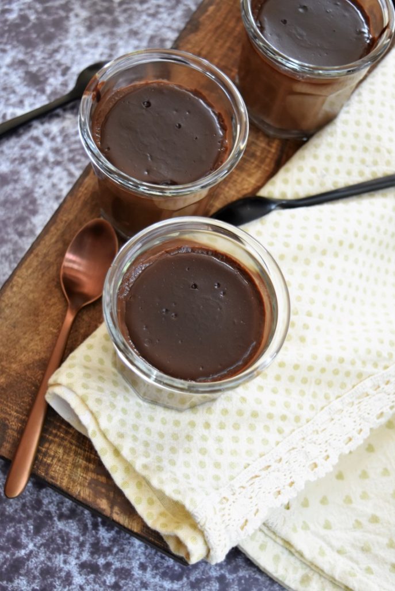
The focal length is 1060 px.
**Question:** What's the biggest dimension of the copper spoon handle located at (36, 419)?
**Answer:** About 0.089 metres, I think.

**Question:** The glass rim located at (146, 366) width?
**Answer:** Around 0.080 metres, I'd say.

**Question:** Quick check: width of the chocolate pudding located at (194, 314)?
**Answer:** I'd put it at 0.068 metres.

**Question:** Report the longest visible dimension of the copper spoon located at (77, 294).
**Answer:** I'd put the copper spoon located at (77, 294) at 0.139 metres.

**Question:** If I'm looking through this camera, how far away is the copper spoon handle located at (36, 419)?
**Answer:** Depth: 0.475 metres.

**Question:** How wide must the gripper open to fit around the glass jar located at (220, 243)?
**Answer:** I'd say 0.083 metres.

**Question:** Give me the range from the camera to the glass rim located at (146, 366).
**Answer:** I'd estimate 0.445 metres.

